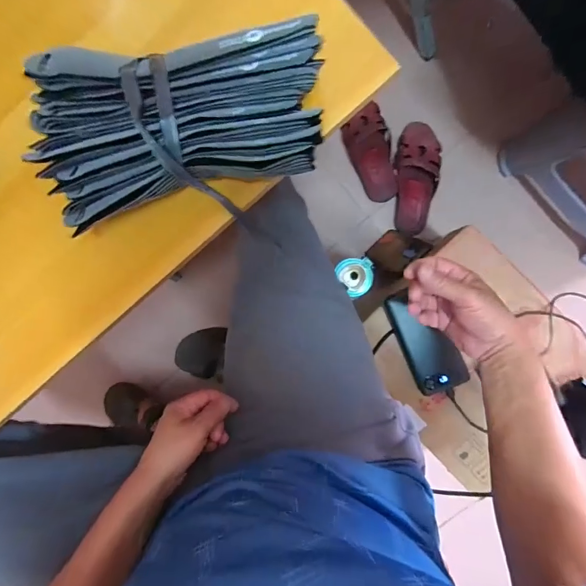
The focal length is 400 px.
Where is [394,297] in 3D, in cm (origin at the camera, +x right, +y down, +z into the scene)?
(14.6, 0.7, 57.7)

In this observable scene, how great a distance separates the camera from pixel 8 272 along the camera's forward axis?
1.210 feet

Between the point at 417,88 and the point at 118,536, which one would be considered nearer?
the point at 118,536

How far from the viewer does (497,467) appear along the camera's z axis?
38.3cm

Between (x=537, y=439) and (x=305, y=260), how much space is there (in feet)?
0.999

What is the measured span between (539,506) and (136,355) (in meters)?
0.753

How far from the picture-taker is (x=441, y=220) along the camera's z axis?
86.4 cm

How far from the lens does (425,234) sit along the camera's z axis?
819 mm

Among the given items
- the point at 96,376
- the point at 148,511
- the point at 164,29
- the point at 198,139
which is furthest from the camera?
the point at 96,376

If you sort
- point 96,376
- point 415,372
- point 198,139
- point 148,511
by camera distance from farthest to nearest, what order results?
point 96,376, point 415,372, point 148,511, point 198,139

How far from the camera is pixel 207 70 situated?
0.274 m

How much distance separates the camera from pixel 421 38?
2.480 ft

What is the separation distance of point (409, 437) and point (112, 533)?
0.338 metres

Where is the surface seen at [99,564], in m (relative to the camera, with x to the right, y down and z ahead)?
(-0.180, 0.251, 0.361)

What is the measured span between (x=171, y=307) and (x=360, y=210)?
45.8 cm

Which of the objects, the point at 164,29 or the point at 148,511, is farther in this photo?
the point at 148,511

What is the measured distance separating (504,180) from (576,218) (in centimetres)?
14.3

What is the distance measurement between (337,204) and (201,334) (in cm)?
40.9

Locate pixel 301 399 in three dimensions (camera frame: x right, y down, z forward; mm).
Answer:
(11, 130, 486)

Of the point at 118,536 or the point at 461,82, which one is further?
the point at 461,82

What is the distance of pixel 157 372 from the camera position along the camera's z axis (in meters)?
0.892

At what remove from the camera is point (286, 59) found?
271mm

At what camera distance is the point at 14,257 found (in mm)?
366
